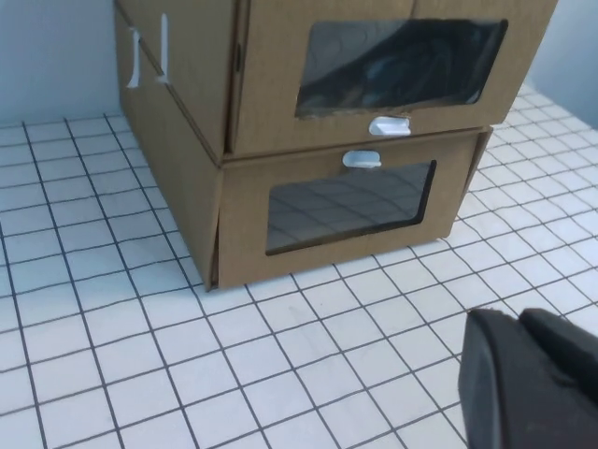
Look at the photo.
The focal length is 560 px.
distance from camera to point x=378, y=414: 0.438m
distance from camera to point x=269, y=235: 0.491m
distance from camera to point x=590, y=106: 1.112m
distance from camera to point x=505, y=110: 0.510m
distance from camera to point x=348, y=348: 0.481m
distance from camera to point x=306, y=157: 0.447m
